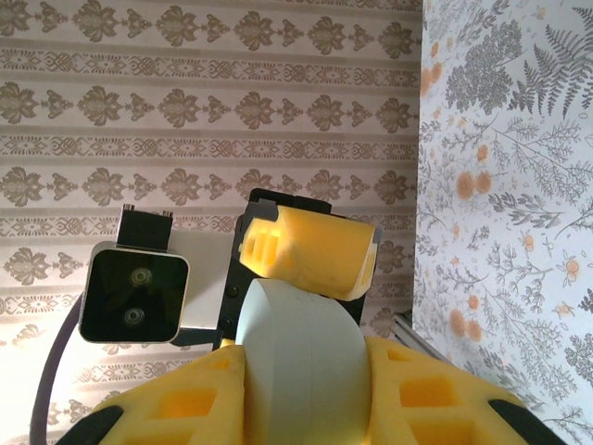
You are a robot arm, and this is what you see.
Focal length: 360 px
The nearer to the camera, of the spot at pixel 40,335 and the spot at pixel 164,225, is the spot at pixel 164,225.
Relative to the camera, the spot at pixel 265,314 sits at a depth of 87 mm.
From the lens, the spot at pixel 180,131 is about 660 mm away.
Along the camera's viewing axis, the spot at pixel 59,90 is 619 mm out.
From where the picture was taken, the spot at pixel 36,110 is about 617 mm away.
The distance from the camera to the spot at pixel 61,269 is 652 mm.
